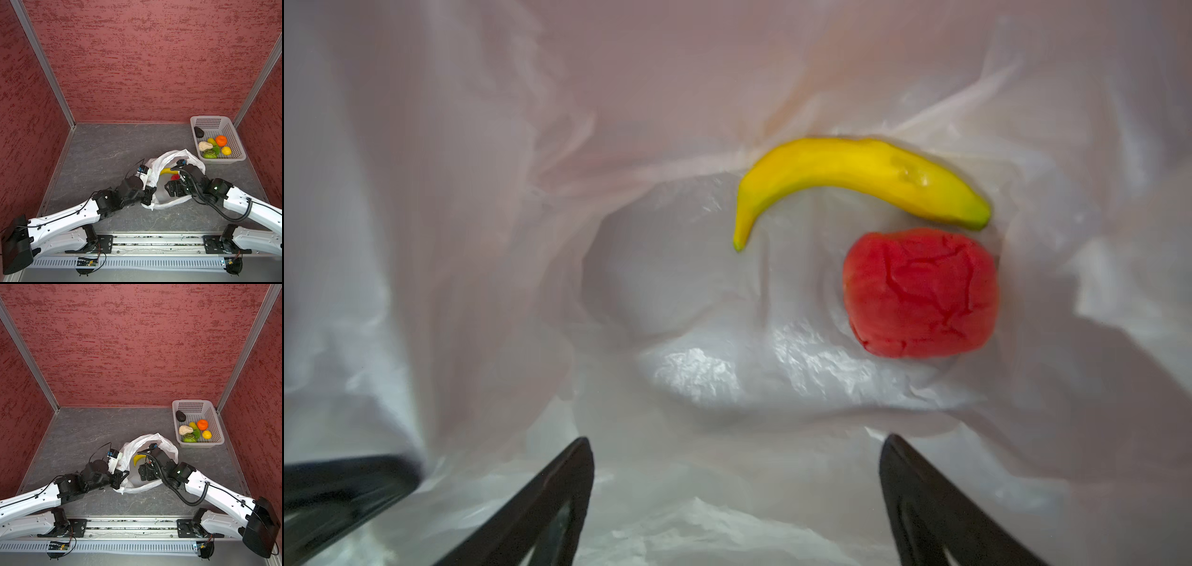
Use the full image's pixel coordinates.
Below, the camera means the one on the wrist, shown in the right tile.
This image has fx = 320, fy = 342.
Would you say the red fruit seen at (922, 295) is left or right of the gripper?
right
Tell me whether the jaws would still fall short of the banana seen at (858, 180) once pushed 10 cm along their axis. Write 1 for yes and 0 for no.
1
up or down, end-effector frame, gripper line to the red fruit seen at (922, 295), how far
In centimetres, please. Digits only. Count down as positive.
-0.8
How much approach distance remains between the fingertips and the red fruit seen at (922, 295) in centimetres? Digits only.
8.1
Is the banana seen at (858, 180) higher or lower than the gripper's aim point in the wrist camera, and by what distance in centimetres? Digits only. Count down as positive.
-4.7
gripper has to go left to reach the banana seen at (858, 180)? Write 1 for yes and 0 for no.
0
